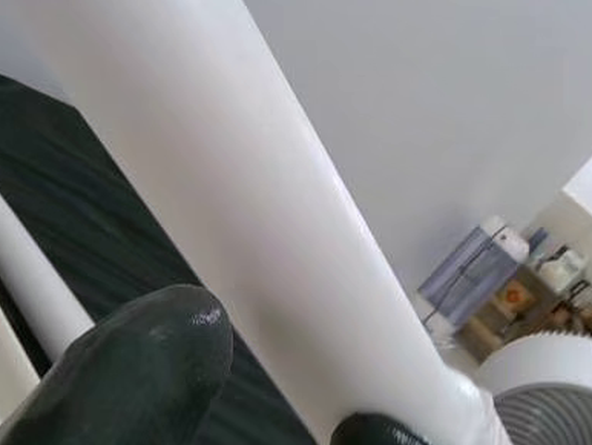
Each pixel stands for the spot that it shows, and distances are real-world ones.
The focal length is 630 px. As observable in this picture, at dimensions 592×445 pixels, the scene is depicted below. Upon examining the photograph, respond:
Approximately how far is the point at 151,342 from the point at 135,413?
1.1 centimetres

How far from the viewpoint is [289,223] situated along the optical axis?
11.0 cm

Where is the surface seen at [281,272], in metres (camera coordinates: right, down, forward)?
(-0.002, 0.009, 0.110)

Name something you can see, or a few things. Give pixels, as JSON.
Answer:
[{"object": "white fan", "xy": [557, 399]}]

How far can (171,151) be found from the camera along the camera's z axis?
0.105 m

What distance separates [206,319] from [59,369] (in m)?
0.022

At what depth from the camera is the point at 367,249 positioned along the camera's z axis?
0.380ft

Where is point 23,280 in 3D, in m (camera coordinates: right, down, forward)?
(-0.177, 0.039, 0.426)

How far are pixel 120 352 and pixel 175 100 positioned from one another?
0.045m

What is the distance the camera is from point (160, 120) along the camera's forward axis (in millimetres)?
105

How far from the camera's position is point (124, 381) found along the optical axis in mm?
70

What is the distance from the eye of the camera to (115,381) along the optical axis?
2.73 inches

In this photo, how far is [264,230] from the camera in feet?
0.359

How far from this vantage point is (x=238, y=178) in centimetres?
10.8
